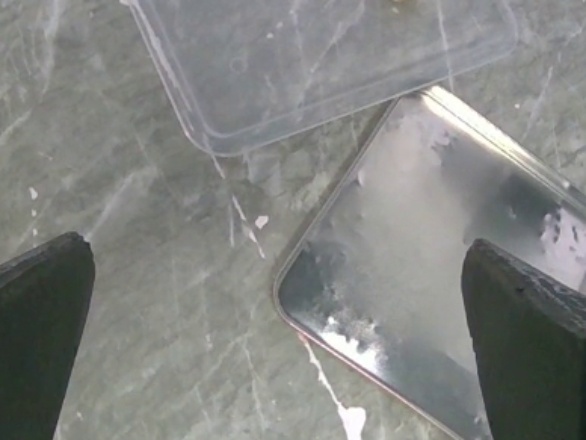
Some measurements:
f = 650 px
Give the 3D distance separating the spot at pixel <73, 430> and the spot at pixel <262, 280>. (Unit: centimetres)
12.6 centimetres.
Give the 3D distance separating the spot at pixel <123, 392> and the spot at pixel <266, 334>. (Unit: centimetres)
8.3 centimetres.
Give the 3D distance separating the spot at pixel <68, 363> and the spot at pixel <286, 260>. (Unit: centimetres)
25.1 centimetres.
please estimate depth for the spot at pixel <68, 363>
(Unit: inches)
5.5 inches.
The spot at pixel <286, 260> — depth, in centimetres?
38.7 centimetres.
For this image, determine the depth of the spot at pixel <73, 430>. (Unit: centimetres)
34.3 centimetres.
